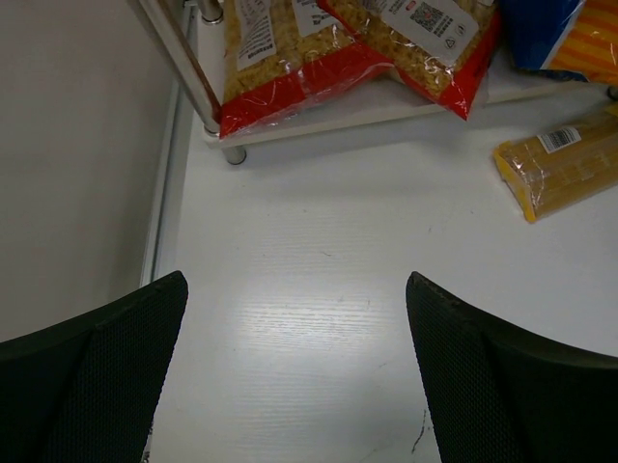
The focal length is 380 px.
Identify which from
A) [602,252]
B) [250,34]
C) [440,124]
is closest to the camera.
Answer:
[250,34]

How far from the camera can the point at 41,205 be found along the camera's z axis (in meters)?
0.333

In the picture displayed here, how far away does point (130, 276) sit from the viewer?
18.54 inches

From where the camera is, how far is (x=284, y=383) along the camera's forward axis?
1.255 ft

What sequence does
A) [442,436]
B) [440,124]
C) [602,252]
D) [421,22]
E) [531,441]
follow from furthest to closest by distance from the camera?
[440,124] → [602,252] → [421,22] → [442,436] → [531,441]

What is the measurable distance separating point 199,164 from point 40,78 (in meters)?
0.180

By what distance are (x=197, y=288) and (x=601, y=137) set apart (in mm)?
463

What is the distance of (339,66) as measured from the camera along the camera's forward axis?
342 mm

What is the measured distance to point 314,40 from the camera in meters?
0.333

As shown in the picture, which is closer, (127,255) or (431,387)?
(431,387)

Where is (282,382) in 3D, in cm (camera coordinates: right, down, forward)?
(-2.7, 14.9, 38.3)

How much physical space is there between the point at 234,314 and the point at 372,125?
0.277 metres

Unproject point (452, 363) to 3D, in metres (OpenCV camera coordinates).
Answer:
(0.037, 0.033, 0.098)

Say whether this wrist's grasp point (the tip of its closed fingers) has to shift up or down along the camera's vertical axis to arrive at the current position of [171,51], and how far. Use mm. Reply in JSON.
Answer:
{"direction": "up", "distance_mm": 161}

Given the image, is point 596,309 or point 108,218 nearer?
point 596,309

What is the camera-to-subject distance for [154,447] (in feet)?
1.236

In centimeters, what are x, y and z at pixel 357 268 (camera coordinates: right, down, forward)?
(5.3, 3.6, 41.1)

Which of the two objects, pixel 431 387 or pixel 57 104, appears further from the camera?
pixel 57 104

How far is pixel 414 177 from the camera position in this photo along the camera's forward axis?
43.7 cm

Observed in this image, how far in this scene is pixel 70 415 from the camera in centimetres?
7.7

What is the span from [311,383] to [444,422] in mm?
294

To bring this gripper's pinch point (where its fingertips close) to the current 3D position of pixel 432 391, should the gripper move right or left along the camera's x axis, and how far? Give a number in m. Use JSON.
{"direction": "right", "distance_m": 0.043}

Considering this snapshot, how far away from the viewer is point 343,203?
0.437 m

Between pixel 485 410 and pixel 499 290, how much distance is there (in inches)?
13.65

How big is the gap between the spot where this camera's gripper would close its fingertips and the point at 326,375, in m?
0.263

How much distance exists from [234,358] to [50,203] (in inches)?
9.06

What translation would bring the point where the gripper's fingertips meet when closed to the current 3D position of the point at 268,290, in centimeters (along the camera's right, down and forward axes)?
(-3.8, 4.4, 26.5)
